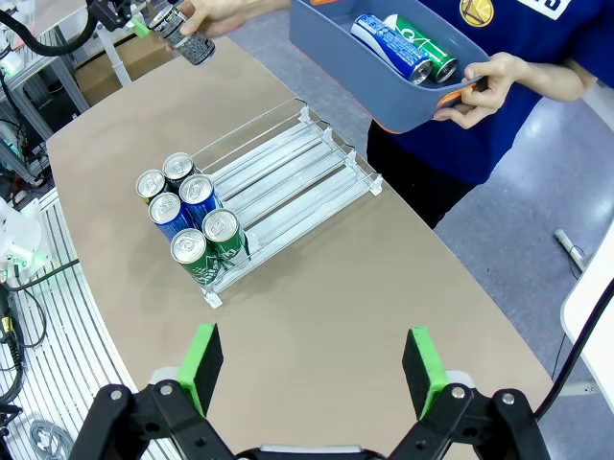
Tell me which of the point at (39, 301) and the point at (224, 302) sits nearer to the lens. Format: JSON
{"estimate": "point at (224, 302)"}
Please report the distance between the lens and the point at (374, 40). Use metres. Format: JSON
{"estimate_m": 0.421}
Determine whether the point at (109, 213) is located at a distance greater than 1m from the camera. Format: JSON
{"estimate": false}
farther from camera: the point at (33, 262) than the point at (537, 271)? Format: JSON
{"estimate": false}
